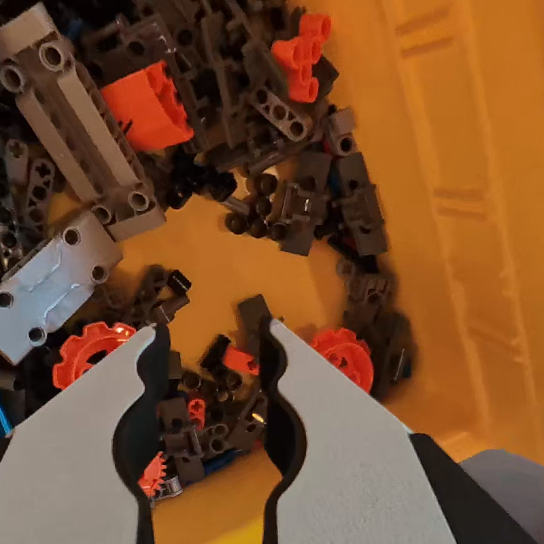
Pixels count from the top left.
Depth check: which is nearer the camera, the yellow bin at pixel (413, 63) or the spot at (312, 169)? the yellow bin at pixel (413, 63)
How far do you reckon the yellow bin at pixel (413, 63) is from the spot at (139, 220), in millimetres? 97 mm
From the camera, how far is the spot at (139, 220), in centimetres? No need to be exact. 20 cm
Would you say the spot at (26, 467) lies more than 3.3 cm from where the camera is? yes
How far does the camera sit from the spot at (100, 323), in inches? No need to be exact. 8 in
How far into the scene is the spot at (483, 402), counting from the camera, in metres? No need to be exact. 0.21 m
